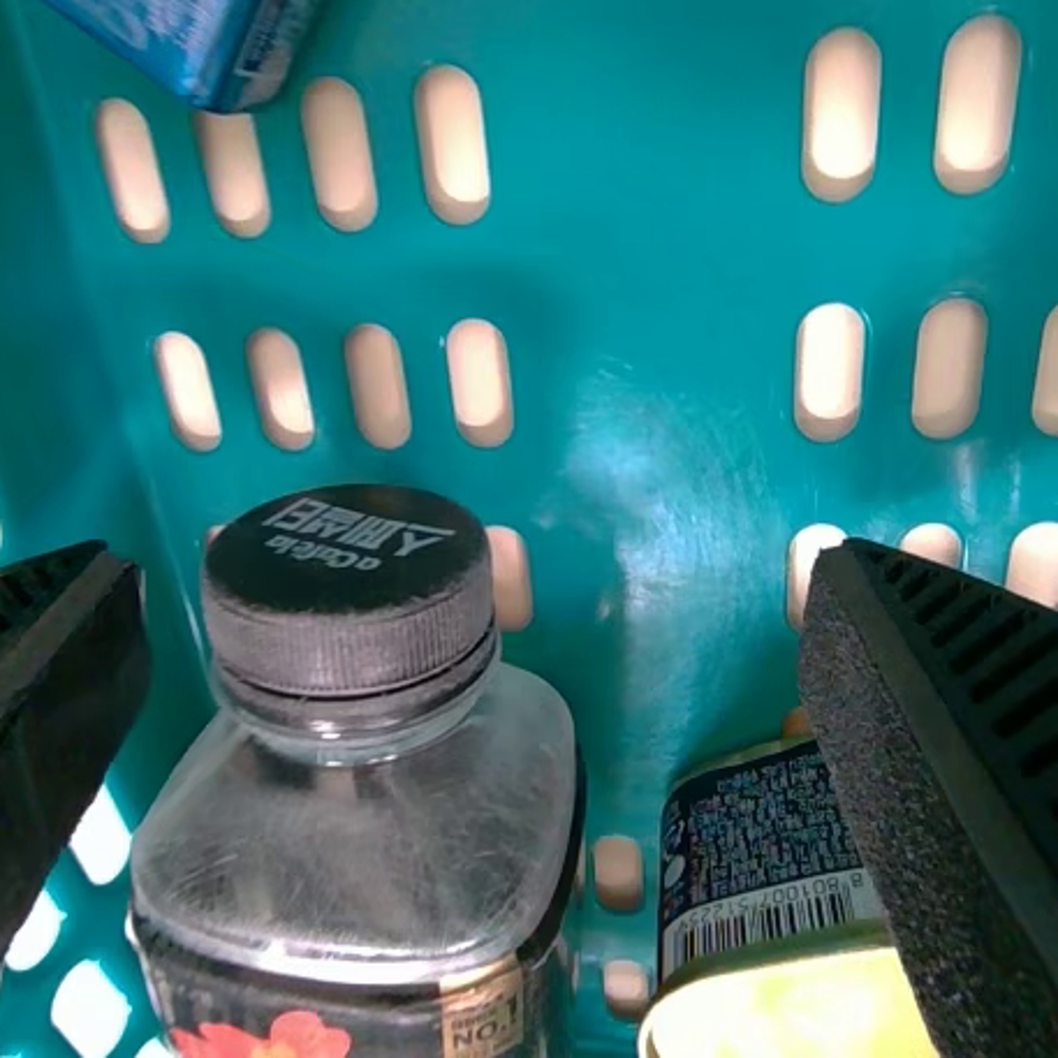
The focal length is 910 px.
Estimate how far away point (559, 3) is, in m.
0.124
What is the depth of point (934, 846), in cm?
7.9
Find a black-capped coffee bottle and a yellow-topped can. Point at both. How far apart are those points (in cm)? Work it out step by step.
Black-capped coffee bottle: pixel (357, 818), depth ≈ 12.3 cm
Yellow-topped can: pixel (781, 929), depth ≈ 13.0 cm
Offset across the image ≈ 6.3 cm
Depth offset = 13.0 − 12.3 = 0.7 cm
Total distance = √(offset across the image² + depth offset²) = √(6.3² + 0.7²) = 6.3 cm
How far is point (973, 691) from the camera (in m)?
0.087
